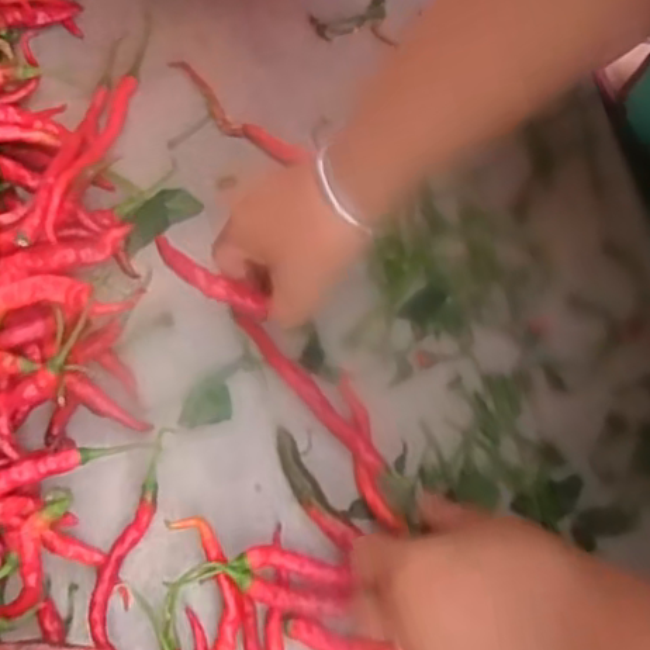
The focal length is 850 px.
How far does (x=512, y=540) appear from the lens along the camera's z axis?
0.372m

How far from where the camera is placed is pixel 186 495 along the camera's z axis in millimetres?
500

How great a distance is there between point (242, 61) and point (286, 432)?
9.94 inches

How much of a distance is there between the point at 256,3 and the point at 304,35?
0.042 m

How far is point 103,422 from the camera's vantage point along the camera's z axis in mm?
517

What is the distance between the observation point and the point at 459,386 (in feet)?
1.652

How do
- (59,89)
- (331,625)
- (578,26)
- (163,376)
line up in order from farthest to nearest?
(59,89) → (163,376) → (331,625) → (578,26)

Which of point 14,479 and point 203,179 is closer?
point 14,479

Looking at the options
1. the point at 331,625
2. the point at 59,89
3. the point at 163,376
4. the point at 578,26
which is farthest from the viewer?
the point at 59,89

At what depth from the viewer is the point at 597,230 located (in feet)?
1.679

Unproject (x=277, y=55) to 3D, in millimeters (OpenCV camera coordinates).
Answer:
(-32, -184, 570)

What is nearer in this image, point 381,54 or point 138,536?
point 138,536

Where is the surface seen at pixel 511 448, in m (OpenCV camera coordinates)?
(0.105, 0.069, 0.489)

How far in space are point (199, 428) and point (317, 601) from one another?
0.393 ft

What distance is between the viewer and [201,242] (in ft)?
1.783

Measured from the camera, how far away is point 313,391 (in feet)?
1.678

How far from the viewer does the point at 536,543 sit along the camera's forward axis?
1.207ft

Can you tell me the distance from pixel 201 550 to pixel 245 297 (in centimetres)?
14.6

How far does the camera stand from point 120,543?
49.3cm

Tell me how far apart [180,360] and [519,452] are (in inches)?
8.15

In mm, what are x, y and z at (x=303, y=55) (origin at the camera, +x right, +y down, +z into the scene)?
(-15, -183, 568)

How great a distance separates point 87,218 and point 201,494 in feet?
0.614
